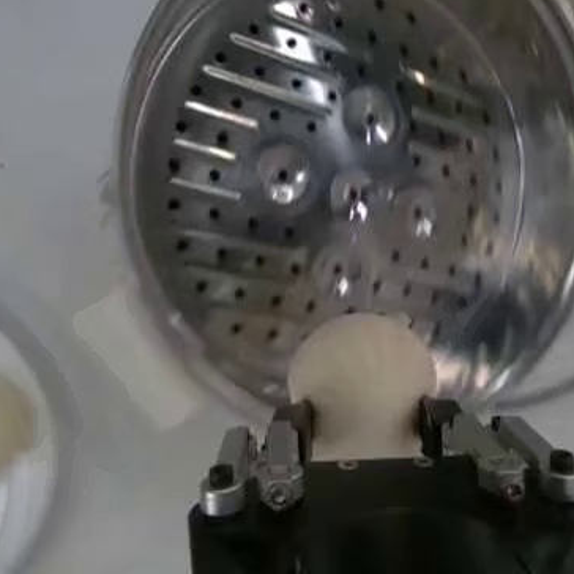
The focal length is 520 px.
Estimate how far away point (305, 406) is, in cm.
21.5
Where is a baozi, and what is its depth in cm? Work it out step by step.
Location: (360, 372)
Endpoints: (289, 386), (434, 386)
Apparent size = 434 - 289 = 145 px
Physical size ≈ 6.3 cm
Depth = focal length · physical size / apparent size = 520 · 6.3 / 145 = 22.6 cm
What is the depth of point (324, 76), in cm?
33.6
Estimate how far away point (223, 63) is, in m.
0.313
